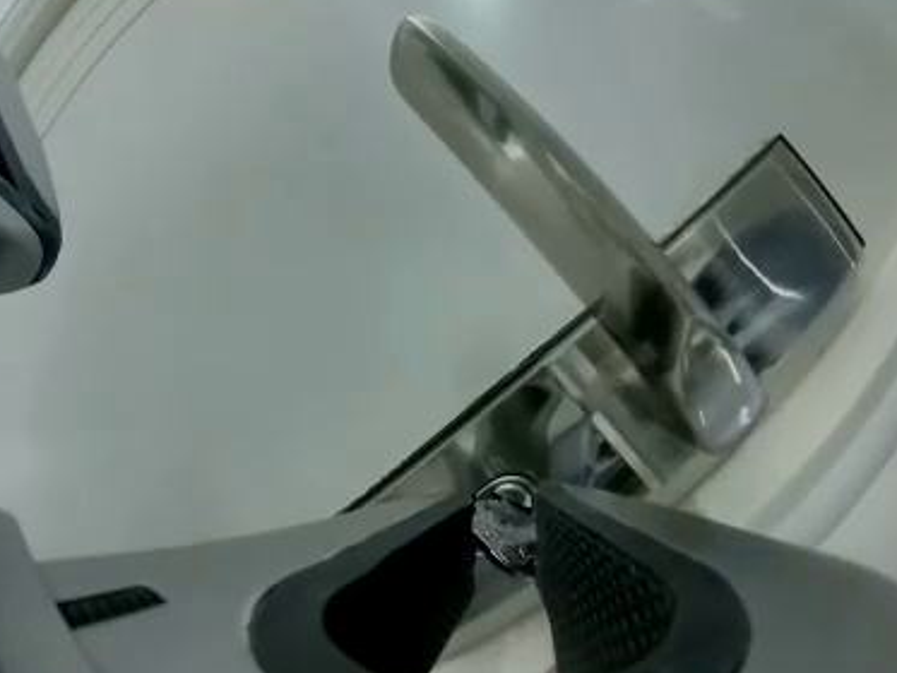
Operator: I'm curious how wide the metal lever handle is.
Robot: 1.9 centimeters
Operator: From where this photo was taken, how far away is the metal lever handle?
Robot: 7.6 centimeters
